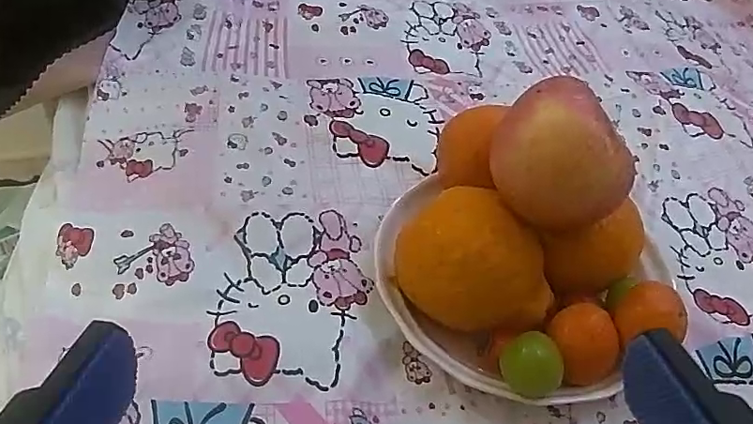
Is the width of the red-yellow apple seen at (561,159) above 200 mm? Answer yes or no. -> no
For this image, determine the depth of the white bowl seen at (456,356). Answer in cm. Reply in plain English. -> From where the picture was taken, the white bowl seen at (456,356) is about 30.9 cm away.
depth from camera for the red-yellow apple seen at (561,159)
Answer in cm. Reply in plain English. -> The red-yellow apple seen at (561,159) appears at a camera distance of 27.7 cm.
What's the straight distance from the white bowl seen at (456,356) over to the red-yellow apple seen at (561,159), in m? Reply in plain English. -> distance from the white bowl seen at (456,356) to the red-yellow apple seen at (561,159) is roughly 0.124 m
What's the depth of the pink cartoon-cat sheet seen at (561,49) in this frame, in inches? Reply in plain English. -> The pink cartoon-cat sheet seen at (561,49) appears at a camera distance of 23.7 in.
